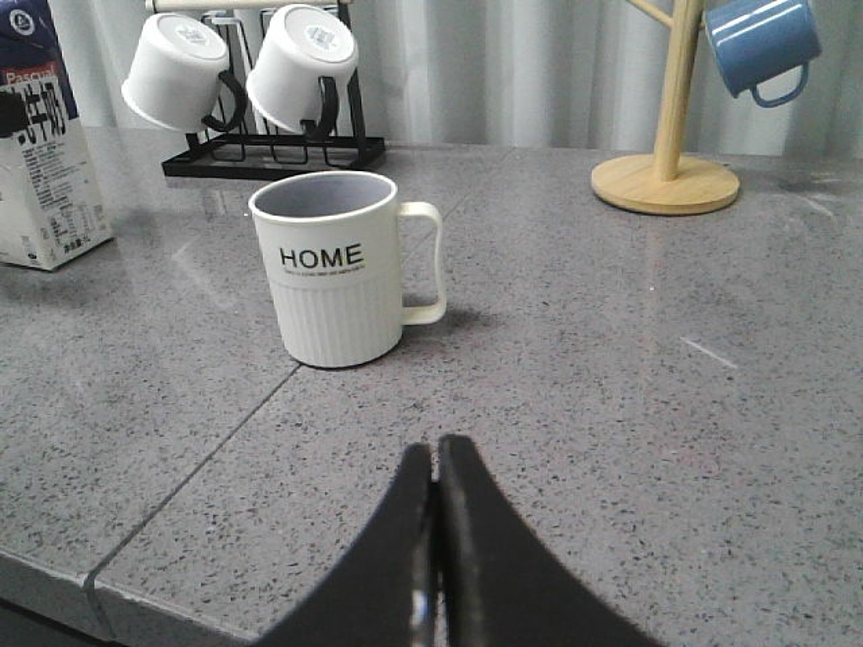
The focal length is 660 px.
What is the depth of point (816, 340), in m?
0.389
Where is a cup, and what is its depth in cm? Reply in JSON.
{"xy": [339, 276], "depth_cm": 36.1}
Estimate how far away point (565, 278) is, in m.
0.478
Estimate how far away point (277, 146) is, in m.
0.819
